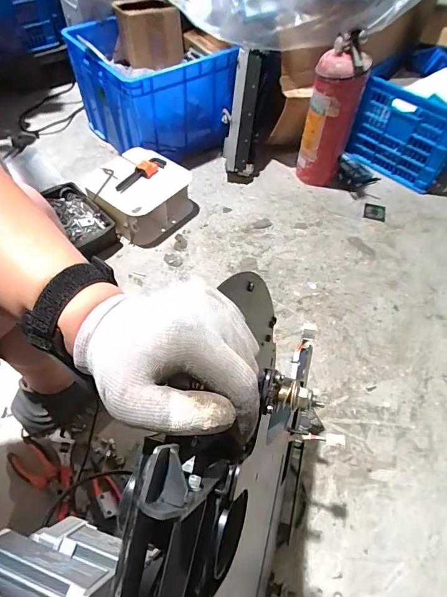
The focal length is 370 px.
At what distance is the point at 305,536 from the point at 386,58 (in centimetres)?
131.3

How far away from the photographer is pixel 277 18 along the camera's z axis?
102.1cm

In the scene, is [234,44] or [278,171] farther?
[278,171]

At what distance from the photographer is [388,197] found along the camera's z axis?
1.181 meters

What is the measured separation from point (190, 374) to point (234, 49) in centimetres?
116.0

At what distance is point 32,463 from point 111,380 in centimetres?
63.6

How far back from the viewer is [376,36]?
1022 millimetres

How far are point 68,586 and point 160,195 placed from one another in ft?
2.956

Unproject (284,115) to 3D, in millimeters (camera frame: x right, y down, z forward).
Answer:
(195, -587, 1187)

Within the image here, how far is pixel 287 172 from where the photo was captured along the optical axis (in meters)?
1.256

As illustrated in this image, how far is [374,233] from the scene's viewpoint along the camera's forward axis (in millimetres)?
1102

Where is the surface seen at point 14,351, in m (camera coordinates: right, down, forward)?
(-0.289, 0.073, 0.509)

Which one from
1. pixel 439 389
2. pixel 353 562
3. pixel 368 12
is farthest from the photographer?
pixel 368 12

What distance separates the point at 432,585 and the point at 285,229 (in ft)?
2.787

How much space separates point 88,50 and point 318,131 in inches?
27.69

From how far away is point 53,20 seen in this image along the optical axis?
1371 millimetres

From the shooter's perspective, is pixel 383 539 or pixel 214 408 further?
pixel 383 539

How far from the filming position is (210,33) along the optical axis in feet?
3.629

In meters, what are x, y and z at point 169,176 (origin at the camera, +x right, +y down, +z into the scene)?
(-0.155, -0.352, 1.062)

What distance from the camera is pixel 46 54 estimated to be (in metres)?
1.498

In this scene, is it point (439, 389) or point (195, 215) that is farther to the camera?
point (195, 215)

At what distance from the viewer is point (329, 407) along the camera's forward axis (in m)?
0.790

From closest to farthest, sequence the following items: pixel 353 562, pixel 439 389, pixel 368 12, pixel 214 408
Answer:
1. pixel 214 408
2. pixel 353 562
3. pixel 439 389
4. pixel 368 12
